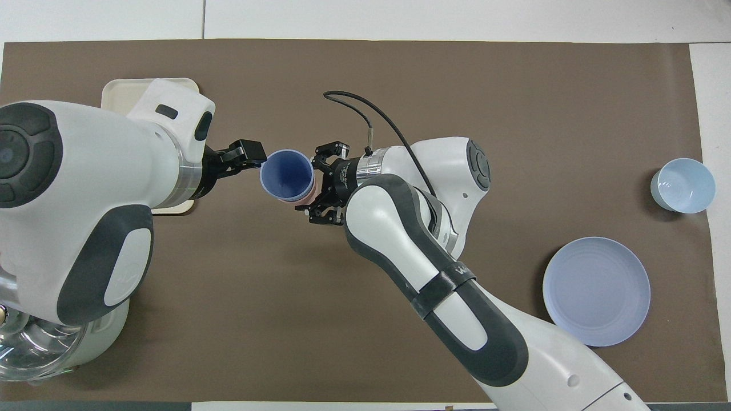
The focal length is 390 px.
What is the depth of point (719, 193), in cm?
81.8
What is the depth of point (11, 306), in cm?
29.5
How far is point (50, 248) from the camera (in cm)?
27.5
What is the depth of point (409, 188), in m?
0.432
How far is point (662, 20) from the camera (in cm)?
91.3
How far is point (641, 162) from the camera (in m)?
0.872
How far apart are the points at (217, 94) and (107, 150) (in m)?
0.657
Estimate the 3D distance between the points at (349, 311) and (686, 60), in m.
0.949
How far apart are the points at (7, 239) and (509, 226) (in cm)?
80.7
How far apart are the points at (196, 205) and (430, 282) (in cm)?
63.9
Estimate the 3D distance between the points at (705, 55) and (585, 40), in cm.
27.3
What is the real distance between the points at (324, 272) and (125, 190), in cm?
56.7
